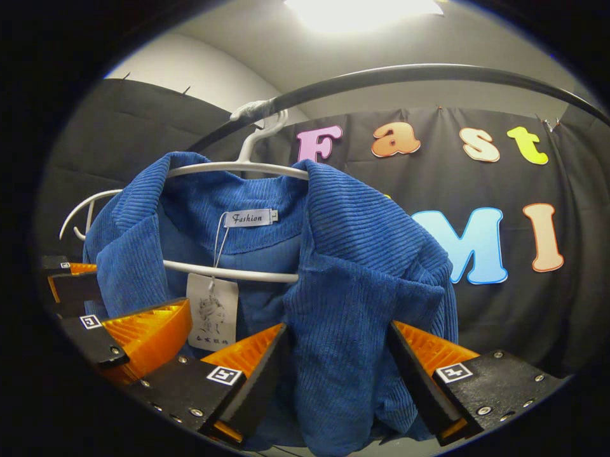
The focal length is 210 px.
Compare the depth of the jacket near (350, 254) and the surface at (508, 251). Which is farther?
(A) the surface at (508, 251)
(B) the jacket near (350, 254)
A

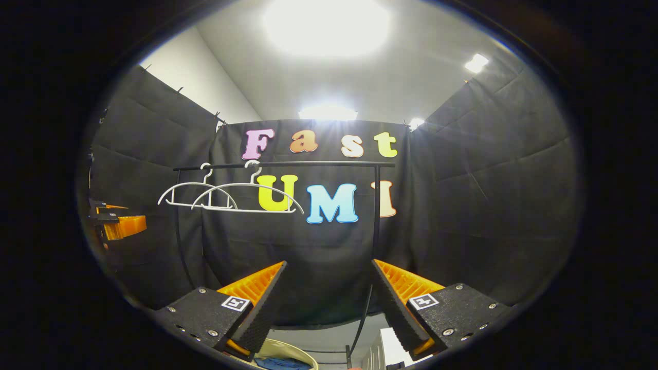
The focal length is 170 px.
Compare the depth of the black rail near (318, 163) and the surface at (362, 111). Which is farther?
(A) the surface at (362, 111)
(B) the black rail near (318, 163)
A

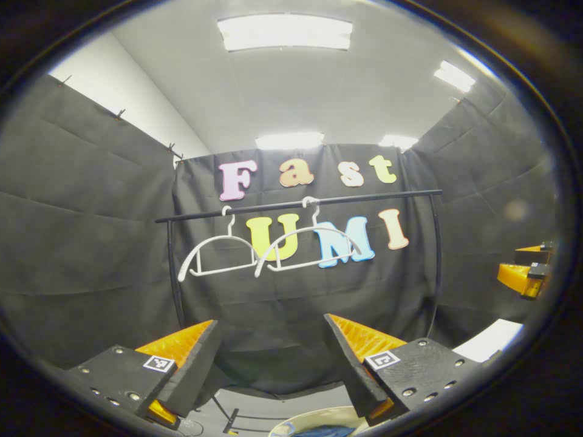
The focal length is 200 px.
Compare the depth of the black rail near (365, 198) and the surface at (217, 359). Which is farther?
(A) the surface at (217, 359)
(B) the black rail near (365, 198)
A

